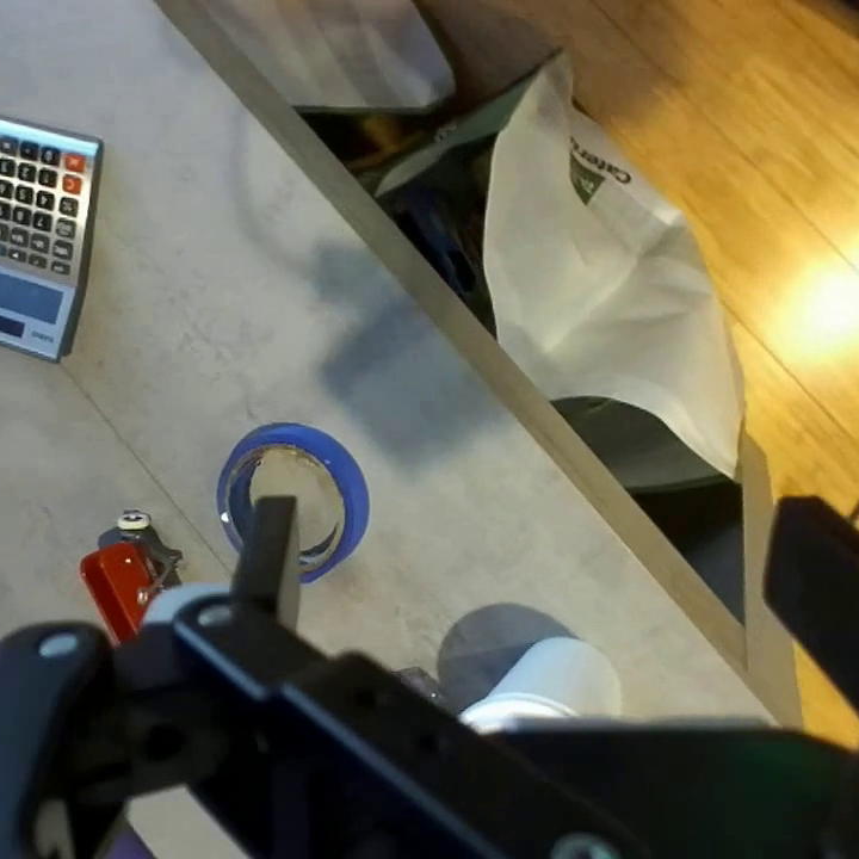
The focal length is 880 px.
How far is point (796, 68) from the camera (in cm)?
106.6
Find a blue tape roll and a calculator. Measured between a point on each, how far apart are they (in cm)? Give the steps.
Blue tape roll: at (296, 437), depth: about 52.7 cm
Calculator: at (31, 174), depth: about 56.7 cm
Gap across the image: about 24.4 cm
Depth gap = 56.7 - 52.7 = 4.0 cm
Distance = sqrt(gap across the image^2 + depth gap^2) = sqrt(24.4^2 + 4.0^2) = 24.7 cm
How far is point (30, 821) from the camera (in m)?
0.082
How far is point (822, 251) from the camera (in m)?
1.090
